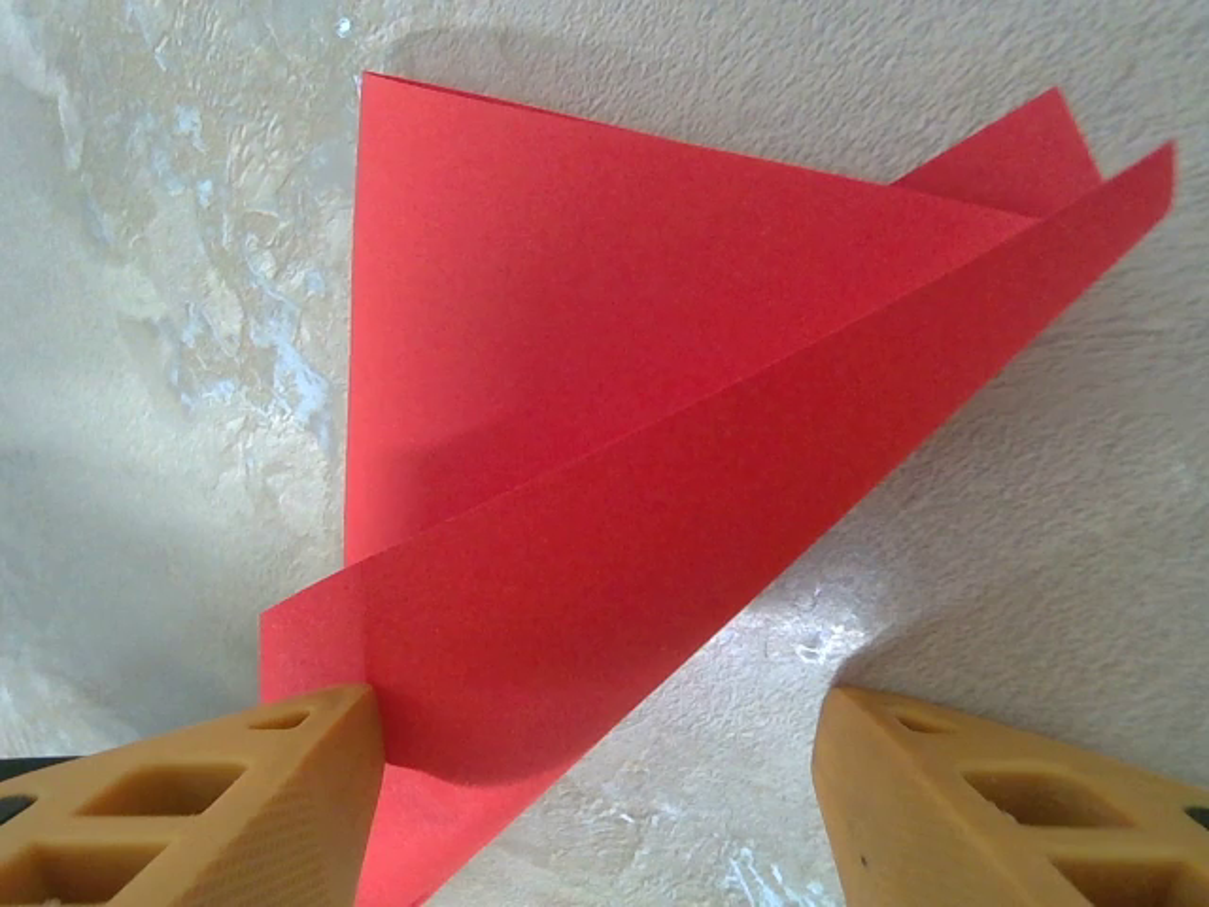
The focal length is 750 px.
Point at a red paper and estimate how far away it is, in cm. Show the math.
Location: (645, 354)
Endpoints: (364, 91), (794, 556)
Span in the image = √((794 − 364)² + (556 − 91)²) = 633 px
Actual span ≈ 7.7 cm
Distance = focal length × actual span / span in the image = 750 × 7.7 / 633 = 9.1 cm
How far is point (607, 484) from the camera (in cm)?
8.3
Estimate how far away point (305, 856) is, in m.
0.073
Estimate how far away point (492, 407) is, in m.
0.097
